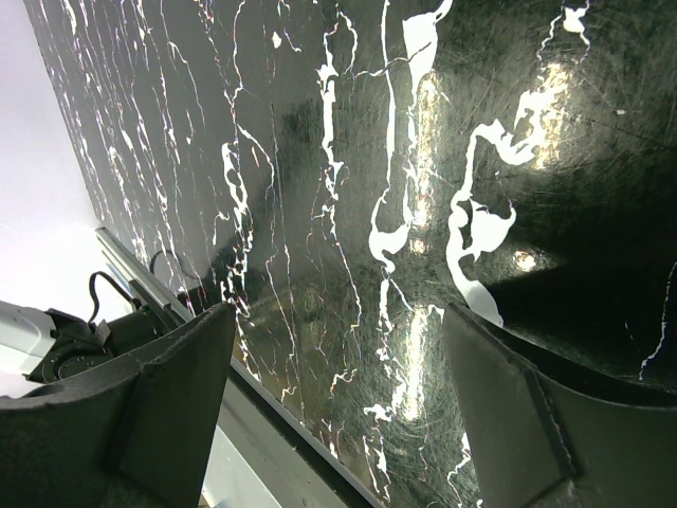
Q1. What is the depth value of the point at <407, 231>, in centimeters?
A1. 16.0 centimeters.

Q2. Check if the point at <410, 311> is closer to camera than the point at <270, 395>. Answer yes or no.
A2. Yes.

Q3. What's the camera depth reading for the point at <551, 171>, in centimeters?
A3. 11.1 centimeters.

